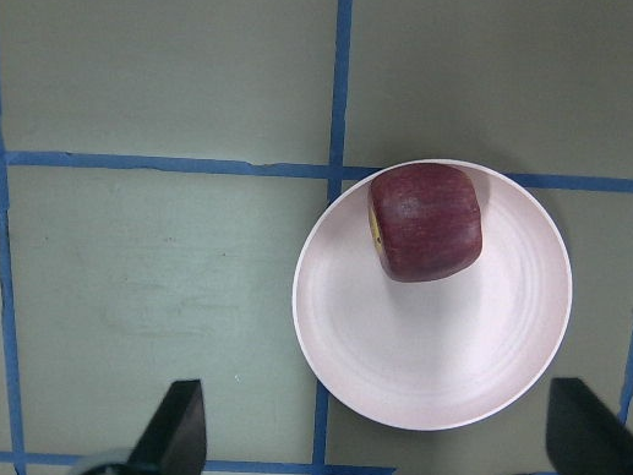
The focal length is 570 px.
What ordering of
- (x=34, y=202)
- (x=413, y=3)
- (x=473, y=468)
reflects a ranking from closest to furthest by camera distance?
(x=413, y=3)
(x=34, y=202)
(x=473, y=468)

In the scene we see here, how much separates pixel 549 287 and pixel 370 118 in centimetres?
17.7

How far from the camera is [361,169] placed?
0.413m

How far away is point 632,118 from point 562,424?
0.342 meters

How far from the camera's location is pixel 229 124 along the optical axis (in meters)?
0.409

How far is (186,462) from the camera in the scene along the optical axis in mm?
128

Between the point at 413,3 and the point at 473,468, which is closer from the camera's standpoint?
the point at 413,3

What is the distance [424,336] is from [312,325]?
0.283ft

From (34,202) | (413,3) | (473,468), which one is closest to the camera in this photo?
(413,3)

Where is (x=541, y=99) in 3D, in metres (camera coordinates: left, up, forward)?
(-0.158, 0.097, 0.401)

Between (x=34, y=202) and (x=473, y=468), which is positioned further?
(x=473, y=468)

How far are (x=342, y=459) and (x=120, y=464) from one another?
38.1 cm

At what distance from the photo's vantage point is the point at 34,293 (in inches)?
17.09

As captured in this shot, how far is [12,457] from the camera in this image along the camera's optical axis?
46.1 centimetres

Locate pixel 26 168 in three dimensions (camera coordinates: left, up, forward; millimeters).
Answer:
(207, 49, 416)

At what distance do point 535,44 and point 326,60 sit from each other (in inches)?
5.69

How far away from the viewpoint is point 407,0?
39.1 centimetres

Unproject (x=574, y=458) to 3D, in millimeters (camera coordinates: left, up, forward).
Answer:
(-58, -49, 125)

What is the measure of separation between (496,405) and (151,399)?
26.5 cm

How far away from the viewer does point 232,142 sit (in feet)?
1.348

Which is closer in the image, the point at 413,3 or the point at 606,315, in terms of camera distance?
the point at 413,3

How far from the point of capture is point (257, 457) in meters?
0.458

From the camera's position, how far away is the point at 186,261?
42.8cm
